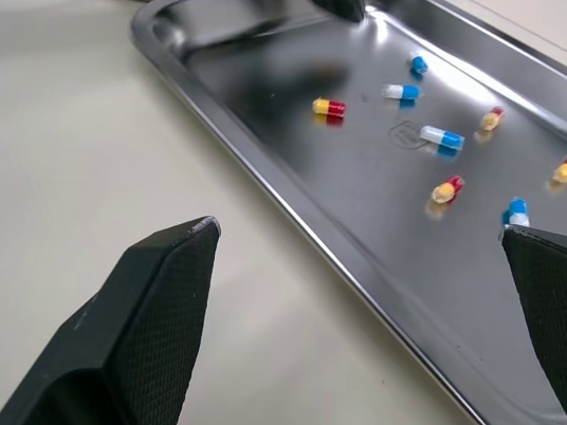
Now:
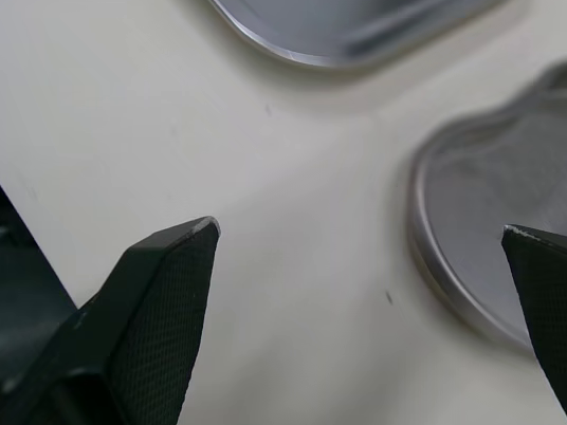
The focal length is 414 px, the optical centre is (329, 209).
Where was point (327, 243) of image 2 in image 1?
out of view
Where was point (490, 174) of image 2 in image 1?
out of view
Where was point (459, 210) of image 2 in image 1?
out of view
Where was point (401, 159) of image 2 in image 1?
out of view
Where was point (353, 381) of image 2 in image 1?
out of view
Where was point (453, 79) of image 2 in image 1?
out of view
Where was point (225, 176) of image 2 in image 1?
out of view
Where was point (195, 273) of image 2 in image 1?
on the gripper
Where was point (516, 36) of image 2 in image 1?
out of view
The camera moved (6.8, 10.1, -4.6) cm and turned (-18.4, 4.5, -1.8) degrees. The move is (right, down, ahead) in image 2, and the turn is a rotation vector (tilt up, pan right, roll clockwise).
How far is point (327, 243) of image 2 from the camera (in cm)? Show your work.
Same point in image 1: out of view, so can't triangulate
Depth by eye: about 16.0 cm
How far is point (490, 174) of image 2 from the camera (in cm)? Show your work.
Same point in image 1: out of view, so can't triangulate
Depth by eye: about 18.4 cm
